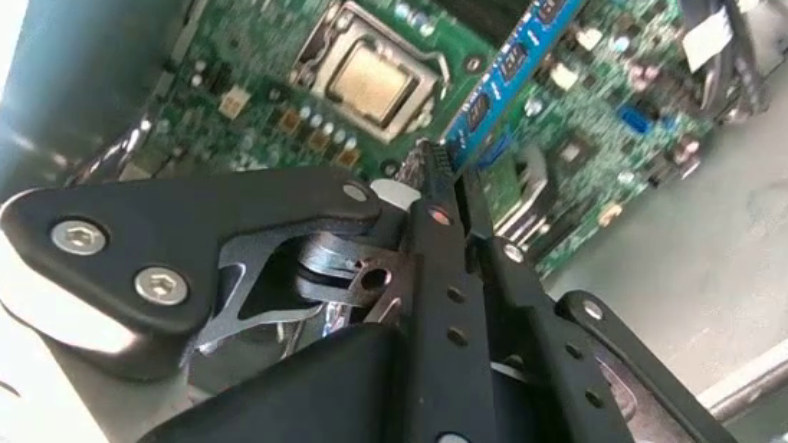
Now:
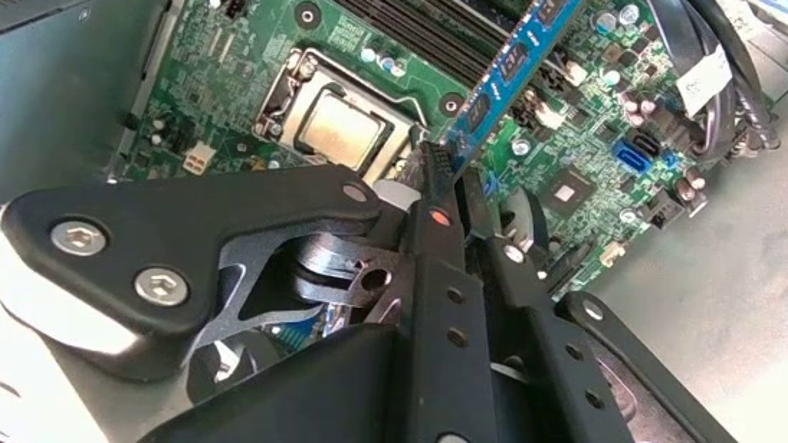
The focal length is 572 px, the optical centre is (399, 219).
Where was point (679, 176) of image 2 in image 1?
[675, 141]
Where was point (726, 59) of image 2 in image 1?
[728, 20]
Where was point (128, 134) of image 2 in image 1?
[166, 77]
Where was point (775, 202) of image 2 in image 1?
[761, 162]
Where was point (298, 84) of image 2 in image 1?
[334, 35]
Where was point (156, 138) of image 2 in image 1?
[196, 80]
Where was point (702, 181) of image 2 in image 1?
[696, 145]
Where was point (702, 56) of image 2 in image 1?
[707, 16]
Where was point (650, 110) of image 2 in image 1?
[653, 76]
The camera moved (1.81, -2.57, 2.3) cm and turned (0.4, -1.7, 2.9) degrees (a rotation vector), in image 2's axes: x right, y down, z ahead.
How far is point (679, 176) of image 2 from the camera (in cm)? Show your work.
Match in image 1: (675, 141)
Lens distortion: small
Corrected for the turn = (675, 141) rotated by (-0.4, 1.7, -2.9) degrees = (692, 129)
Shift in y = 129 − 176 = -47 px
Pixels from centre = 129 − 219 = -90 px
Depth = (focal length × move down − pixels from centre × move ahead) / shift = (572 × (-2.57) − (-90) × 2.3) / (-47) = (-1470.04 − (-207)) / (-47) = -1263.04 / (-47) = 26.9 cm
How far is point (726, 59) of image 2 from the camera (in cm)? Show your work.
Match in image 1: (728, 20)
Lens distortion: small
Corrected for the turn = (728, 20) rotated by (-0.4, 1.7, -2.9) degrees = (739, 4)
Shift in y = 4 − 59 = -55 px
Pixels from centre = 4 − 219 = -215 px
Depth = (focal length × move down − pixels from centre × move ahead) / shift = (572 × (-2.57) − (-215) × 2.3) / (-55) = (-1470.04 − (-494.5)) / (-55) = -975.54 / (-55) = 17.7 cm
